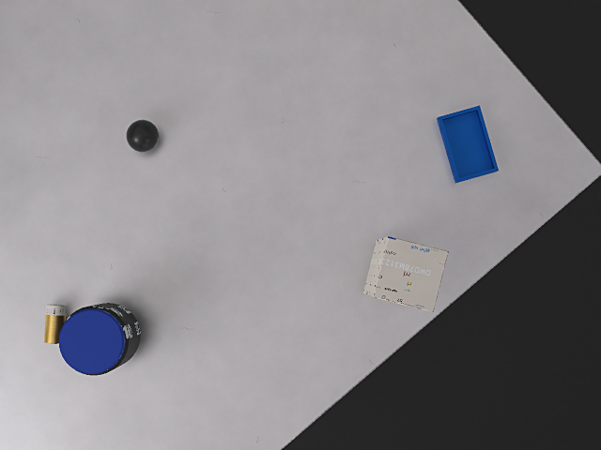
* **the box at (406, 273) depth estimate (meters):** 1.31
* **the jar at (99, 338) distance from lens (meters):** 1.38
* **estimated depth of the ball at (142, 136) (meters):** 1.48
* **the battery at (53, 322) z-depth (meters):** 1.48
